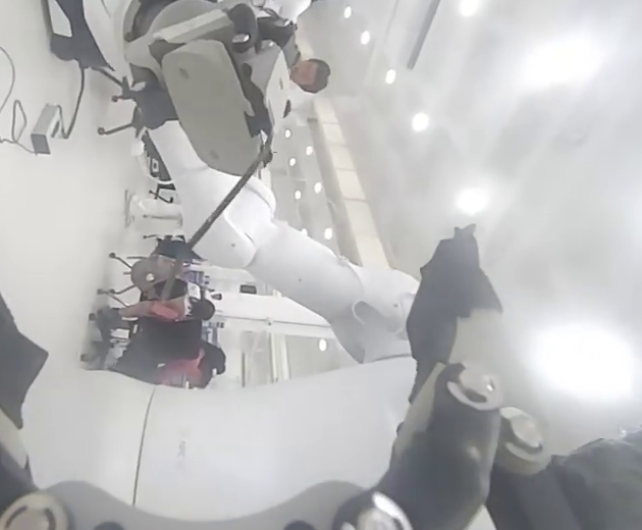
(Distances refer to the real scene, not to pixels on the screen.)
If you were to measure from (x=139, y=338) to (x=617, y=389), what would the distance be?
415.5 cm

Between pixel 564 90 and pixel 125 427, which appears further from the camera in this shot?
pixel 564 90

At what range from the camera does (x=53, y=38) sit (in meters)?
1.989

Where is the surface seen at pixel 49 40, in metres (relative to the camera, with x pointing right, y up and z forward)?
(-1.393, 1.155, 1.974)

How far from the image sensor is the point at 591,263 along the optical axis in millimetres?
4803

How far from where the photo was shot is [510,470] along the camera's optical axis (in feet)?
0.299

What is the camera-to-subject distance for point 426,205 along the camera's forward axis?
645.1cm

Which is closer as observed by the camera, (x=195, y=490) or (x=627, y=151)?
(x=195, y=490)

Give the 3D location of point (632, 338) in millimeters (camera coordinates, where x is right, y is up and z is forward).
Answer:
(2451, -563, 4597)

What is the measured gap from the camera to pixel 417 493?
76 millimetres

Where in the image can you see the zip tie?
(218, 209)

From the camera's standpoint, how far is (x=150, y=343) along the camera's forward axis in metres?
3.811

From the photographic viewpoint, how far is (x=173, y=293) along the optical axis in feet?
12.962

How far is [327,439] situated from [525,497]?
419 mm

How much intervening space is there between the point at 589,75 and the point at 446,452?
17.789 ft

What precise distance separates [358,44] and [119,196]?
5060 mm

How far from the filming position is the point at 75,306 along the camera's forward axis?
3.062 m

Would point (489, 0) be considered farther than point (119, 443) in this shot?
Yes
